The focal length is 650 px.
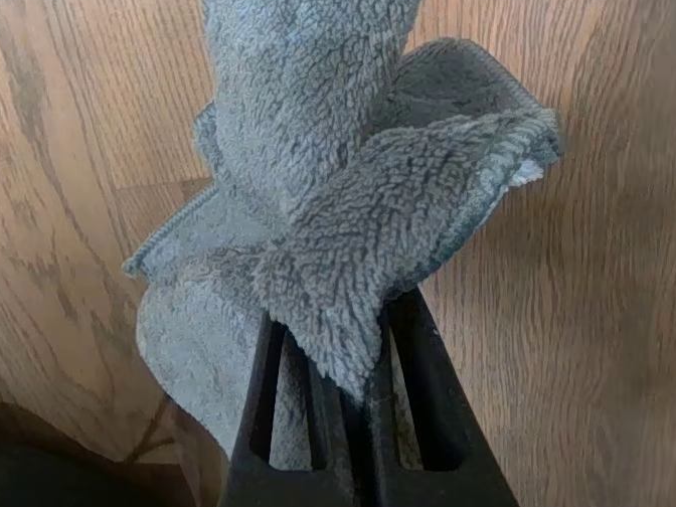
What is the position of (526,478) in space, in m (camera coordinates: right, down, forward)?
(0.164, 0.198, 0.573)

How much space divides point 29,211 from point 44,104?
0.260ft

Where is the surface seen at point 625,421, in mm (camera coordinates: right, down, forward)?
(238, 141, 553)

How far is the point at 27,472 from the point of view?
44.7 centimetres

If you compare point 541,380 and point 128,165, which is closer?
point 128,165

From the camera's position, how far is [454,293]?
1.626ft

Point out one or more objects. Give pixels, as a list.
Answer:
- cloth (335, 158)

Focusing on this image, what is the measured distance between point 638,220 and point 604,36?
13.4cm

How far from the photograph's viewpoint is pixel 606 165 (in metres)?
0.463

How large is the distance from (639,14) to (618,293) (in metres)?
0.197

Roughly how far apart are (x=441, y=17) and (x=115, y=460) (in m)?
0.434

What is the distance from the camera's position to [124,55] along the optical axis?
1.348 feet

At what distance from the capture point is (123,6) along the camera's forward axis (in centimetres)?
39.9

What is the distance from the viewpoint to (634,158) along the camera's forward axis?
0.463m

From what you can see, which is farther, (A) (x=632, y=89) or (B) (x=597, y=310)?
(B) (x=597, y=310)

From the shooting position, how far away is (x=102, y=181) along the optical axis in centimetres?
44.2

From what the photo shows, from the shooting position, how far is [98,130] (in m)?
0.428
